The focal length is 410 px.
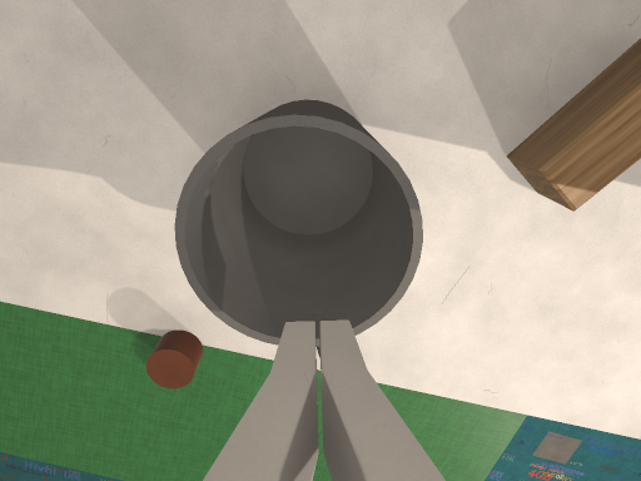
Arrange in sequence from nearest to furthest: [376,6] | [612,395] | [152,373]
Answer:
[376,6]
[152,373]
[612,395]

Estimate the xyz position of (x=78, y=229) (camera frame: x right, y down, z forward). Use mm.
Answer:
(-140, -6, 236)

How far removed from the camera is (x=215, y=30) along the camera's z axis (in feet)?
0.655

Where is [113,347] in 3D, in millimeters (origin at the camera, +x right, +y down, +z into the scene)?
(-135, 70, 267)

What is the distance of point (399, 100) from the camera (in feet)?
0.694

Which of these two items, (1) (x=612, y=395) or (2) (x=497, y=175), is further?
(1) (x=612, y=395)

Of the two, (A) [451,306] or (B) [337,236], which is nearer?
(B) [337,236]

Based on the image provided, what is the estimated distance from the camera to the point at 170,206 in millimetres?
231

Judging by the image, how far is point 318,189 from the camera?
224mm

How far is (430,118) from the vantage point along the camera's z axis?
215mm

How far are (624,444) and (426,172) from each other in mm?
1402

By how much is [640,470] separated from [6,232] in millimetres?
1646

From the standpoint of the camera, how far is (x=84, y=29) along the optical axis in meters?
0.199

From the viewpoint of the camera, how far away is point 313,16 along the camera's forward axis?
7.78 inches

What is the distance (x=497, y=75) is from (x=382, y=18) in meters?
0.065

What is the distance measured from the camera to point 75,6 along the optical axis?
196mm

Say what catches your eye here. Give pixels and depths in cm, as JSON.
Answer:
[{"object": "cylinder", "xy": [174, 360], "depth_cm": 24.4}, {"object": "mug", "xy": [298, 223], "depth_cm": 23.1}, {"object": "block", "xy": [587, 137], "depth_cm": 18.1}]

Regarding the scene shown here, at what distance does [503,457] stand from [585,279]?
1.191m
